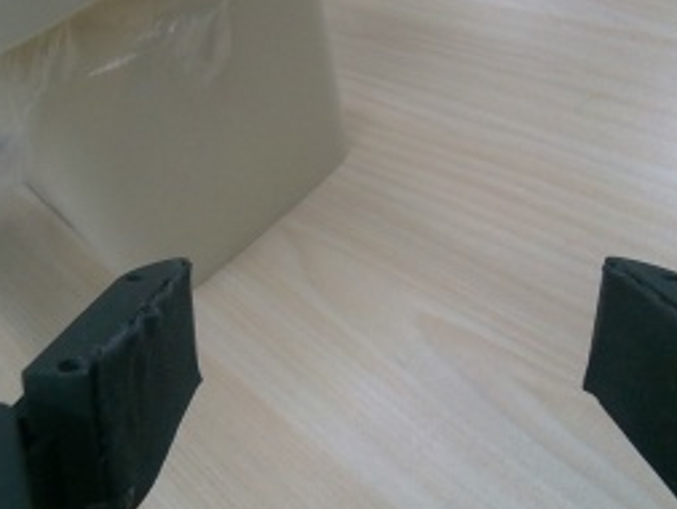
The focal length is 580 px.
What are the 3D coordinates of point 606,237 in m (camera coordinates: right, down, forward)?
(0.112, -0.007, 0.243)

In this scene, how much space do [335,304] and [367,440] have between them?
0.063 metres

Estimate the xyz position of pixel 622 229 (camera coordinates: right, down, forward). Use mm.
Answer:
(119, -11, 244)

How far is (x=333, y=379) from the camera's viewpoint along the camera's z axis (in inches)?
8.94

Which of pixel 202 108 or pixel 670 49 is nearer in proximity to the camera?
pixel 202 108

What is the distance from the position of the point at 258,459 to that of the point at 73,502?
0.150 meters

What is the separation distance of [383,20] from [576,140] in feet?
0.576

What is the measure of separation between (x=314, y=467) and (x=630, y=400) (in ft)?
0.458

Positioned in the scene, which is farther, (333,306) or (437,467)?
(333,306)

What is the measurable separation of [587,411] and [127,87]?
0.637 ft

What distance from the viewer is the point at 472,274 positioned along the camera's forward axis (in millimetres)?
245

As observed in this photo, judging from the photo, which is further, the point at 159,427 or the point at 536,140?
the point at 536,140

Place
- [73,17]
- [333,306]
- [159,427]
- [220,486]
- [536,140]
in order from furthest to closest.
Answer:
[536,140] > [333,306] > [220,486] > [73,17] > [159,427]

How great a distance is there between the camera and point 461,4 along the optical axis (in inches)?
15.32

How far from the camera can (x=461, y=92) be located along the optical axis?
32.6 cm

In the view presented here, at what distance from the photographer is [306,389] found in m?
0.227

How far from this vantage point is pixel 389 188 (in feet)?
0.947

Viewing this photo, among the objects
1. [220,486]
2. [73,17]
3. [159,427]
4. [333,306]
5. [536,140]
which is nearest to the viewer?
[159,427]

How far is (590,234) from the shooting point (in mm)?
246

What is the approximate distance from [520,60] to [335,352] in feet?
0.690

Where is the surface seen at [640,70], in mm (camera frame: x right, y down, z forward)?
(161, -97, 307)

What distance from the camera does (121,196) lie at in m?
0.226

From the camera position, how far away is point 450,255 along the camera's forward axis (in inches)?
9.99
